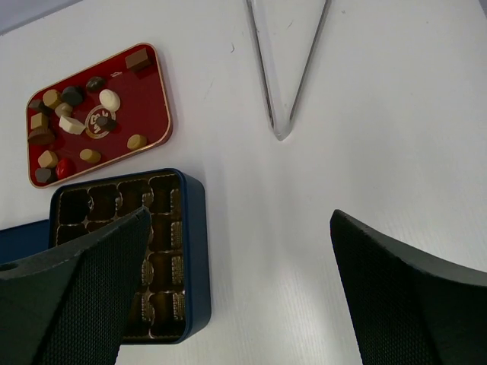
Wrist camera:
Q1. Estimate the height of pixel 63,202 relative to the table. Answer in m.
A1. 0.046

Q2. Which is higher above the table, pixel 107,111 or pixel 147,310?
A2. pixel 147,310

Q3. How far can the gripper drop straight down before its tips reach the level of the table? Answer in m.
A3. 0.198

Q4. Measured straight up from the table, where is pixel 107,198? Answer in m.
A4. 0.031

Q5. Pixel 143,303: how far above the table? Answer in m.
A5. 0.022

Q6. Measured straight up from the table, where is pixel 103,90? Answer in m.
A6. 0.017

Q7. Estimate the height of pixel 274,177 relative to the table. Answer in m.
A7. 0.000

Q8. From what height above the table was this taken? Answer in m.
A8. 0.341

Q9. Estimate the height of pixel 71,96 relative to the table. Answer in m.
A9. 0.019

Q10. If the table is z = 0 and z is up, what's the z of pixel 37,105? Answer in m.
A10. 0.023

